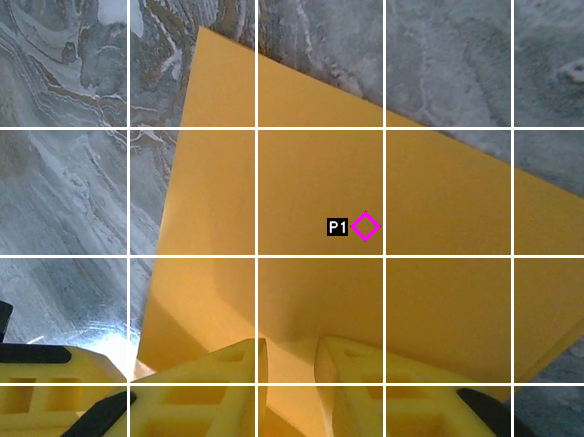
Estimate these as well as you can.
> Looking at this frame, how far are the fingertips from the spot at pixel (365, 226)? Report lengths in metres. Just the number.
0.040
